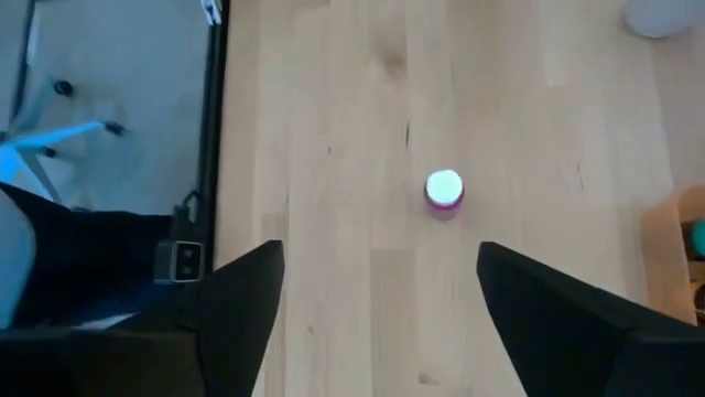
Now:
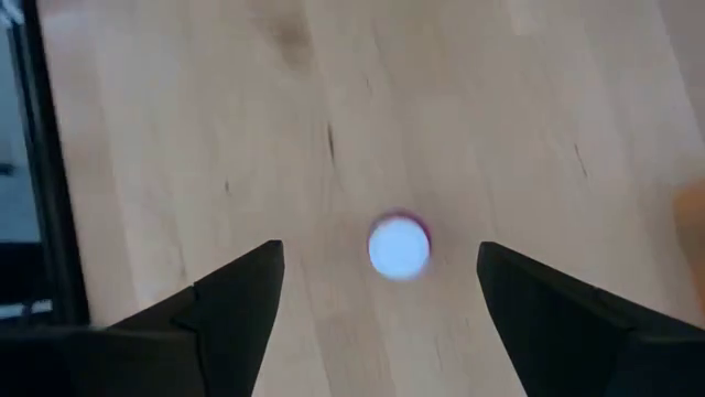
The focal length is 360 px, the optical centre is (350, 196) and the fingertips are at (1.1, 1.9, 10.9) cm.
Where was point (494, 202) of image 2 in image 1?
[512, 193]
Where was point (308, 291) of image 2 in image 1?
[370, 228]
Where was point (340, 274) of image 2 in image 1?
[395, 220]
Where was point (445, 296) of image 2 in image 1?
[465, 251]
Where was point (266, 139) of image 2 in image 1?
[362, 124]
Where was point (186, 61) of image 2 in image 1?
[320, 65]
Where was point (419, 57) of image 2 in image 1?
[479, 89]
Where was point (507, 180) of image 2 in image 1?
[524, 180]
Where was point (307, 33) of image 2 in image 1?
[406, 61]
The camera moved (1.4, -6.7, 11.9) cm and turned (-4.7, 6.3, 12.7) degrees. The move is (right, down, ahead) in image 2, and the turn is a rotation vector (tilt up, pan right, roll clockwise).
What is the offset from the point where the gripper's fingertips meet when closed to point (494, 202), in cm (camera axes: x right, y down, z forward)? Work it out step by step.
Match in image 1: (512, 193)
Lens distortion: small
With the camera's turn undone = (512, 193) rotated by (4.7, -6.3, -12.7) degrees = (460, 134)
Disparity in y = 134 - 202 = -68 px
Pixels from centre = 134 - 196 = -62 px
Depth = (focal length * move down - pixels from centre * move ahead) / disparity = (360 * (-6.7) - (-62) * 11.9) / (-68) = (-2412 - (-737.8)) / (-68) = -1674.2 / (-68) = 24.6 cm
Right of the camera = (x - centre x) * depth / focal length = (494 - 350) * 24.6 / 360 = 9.8 cm
Down from the camera = (y - centre y) * depth / focal length = (202 - 196) * 24.6 / 360 = 0.4 cm
Offset = (right, down, depth) - fingertips = (9.8, 0.4, 24.6) - (1.1, 1.9, 10.9) = (8.7, -1.5, 13.7) cm
Between the fingers? no
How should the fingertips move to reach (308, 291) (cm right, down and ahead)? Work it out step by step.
Match in image 1: (370, 228)
Lens distortion: small
With the camera's turn undone = (370, 228) rotated by (4.7, -6.3, -12.7) degrees = (334, 198)
Disparity in y = 198 - 291 = -93 px
Pixels from centre = 198 - 196 = 2 px
Depth = (focal length * move down - pixels from centre * move ahead) / disparity = (360 * (-6.7) - 2 * 11.9) / (-93) = (-2412 - 23.8) / (-93) = -2435.8 / (-93) = 26.2 cm
Right of the camera = (x - centre x) * depth / focal length = (308 - 350) * 26.2 / 360 = -3.1 cm
Down from the camera = (y - centre y) * depth / focal length = (291 - 196) * 26.2 / 360 = 6.9 cm
Offset = (right, down, depth) - fingertips = (-3.1, 6.9, 26.2) - (1.1, 1.9, 10.9) = (-4.2, 5.0, 15.3) cm
Between the fingers? no
